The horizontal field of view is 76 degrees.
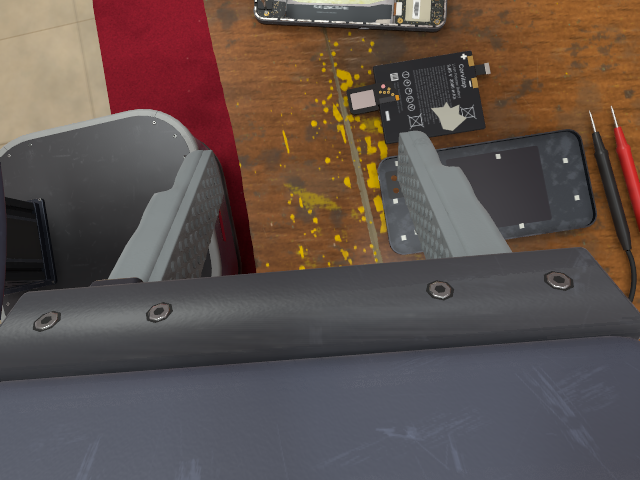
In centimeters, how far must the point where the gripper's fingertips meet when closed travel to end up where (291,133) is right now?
17.4

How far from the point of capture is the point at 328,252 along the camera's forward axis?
317mm

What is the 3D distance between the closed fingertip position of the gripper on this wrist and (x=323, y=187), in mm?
161

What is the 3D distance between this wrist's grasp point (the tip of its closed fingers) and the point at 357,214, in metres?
0.16

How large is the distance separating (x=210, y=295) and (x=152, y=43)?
4.191ft

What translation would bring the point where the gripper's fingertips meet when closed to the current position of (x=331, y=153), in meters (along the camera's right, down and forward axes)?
(0.014, -0.038, 0.162)

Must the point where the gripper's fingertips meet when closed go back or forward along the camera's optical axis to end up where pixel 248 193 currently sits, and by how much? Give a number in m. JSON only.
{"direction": "forward", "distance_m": 0.162}

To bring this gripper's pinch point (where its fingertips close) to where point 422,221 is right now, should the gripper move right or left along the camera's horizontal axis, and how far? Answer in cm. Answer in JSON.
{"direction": "right", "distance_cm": 3.7}

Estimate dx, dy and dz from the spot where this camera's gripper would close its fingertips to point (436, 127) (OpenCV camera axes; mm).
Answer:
(96, -58, 157)

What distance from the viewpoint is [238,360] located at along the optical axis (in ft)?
0.22

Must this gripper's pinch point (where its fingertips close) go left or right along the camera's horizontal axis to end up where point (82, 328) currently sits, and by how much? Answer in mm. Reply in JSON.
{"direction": "left", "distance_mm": 37}

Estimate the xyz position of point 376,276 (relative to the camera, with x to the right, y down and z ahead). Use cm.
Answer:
(1.1, 0.7, 7.6)

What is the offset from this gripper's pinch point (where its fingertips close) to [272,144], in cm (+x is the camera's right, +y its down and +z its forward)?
(-3.3, -4.6, 16.4)

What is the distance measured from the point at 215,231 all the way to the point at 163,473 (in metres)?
0.82

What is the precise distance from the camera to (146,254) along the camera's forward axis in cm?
10.7

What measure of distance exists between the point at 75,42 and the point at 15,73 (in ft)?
0.62

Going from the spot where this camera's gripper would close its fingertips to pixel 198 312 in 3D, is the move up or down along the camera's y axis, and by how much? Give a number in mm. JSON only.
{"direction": "down", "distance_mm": 43}

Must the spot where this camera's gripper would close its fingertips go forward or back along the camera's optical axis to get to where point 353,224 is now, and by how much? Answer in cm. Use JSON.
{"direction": "forward", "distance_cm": 15.7}

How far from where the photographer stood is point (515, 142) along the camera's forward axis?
31.8 centimetres

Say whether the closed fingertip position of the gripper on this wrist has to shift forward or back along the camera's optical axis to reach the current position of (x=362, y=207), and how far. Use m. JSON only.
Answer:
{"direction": "forward", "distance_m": 0.158}
